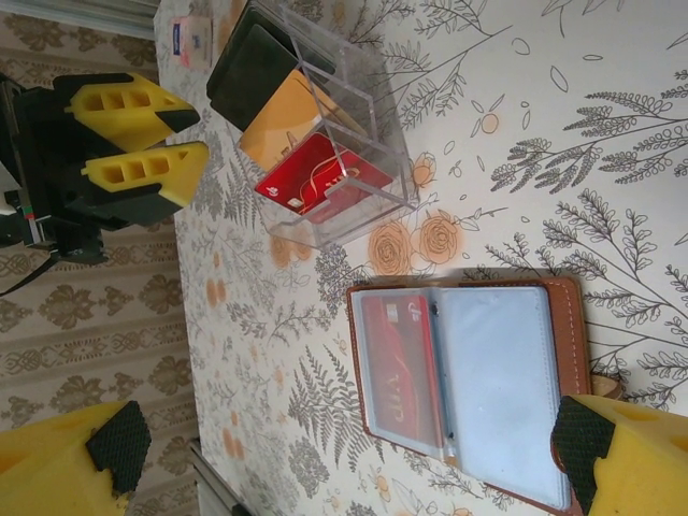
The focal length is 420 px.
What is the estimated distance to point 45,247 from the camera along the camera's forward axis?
0.22m

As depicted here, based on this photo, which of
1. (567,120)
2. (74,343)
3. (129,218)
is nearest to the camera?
(567,120)

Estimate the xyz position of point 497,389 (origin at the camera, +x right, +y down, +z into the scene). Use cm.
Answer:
(7.0, 6.2, 19.6)

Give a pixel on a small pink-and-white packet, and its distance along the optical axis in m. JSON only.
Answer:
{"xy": [195, 33], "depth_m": 0.453}

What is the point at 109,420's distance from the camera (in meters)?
0.08

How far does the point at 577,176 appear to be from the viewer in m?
0.17

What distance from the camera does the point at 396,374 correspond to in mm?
252

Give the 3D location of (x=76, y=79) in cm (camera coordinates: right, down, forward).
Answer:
(-14.6, -9.6, 22.3)

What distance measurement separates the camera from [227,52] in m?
0.25

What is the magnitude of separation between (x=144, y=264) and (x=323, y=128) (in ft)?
1.94

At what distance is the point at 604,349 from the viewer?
0.544 feet

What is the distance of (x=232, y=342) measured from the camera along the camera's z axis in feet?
1.67

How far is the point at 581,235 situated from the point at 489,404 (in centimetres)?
8.9

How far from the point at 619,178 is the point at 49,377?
2.462 feet

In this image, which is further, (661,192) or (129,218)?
(129,218)

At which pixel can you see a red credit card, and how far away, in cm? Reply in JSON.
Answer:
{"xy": [403, 366], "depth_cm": 24.6}

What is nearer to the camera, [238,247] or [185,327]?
[238,247]

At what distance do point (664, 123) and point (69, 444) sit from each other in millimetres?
189

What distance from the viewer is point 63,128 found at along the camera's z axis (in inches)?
8.84
